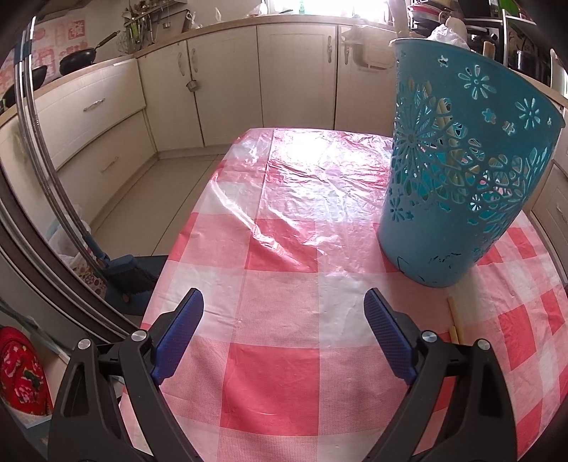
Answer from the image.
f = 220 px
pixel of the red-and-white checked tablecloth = (284, 267)
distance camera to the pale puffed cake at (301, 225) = Pale puffed cake not found.
